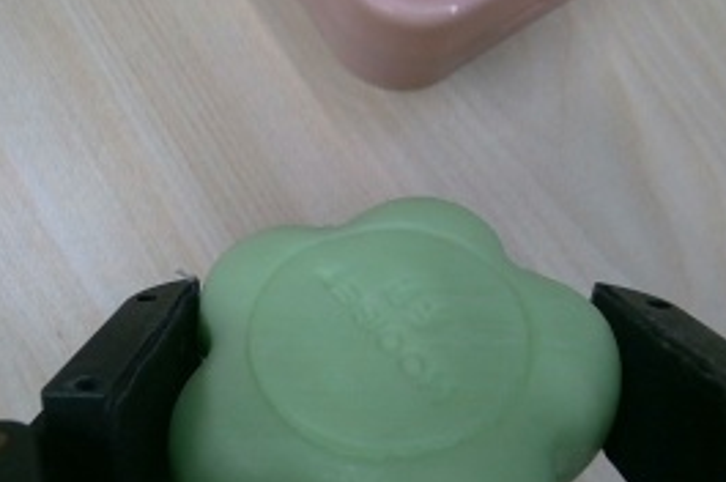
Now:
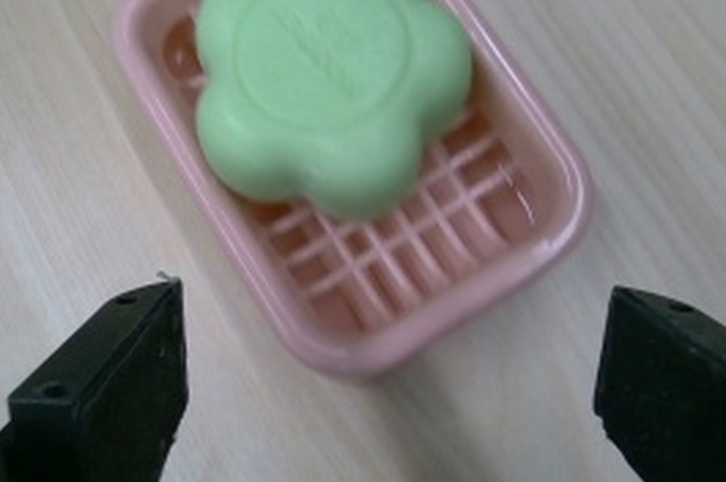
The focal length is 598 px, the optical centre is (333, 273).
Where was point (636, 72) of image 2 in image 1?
out of view
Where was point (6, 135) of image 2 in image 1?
out of view
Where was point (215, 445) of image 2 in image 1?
[263, 157]
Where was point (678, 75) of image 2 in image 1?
out of view
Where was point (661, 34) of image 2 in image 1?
out of view
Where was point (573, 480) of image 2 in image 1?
[631, 182]
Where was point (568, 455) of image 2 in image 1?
[626, 158]
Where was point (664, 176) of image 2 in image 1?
out of view
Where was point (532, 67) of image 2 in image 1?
out of view
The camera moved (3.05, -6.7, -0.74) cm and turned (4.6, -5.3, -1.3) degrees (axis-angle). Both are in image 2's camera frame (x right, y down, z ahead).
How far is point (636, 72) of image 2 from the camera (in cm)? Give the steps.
Match in image 1: out of view, so can't triangulate
Estimated depth ≈ 17.6 cm
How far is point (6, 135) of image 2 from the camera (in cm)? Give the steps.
Match in image 1: out of view, so can't triangulate
Estimated depth ≈ 18.8 cm
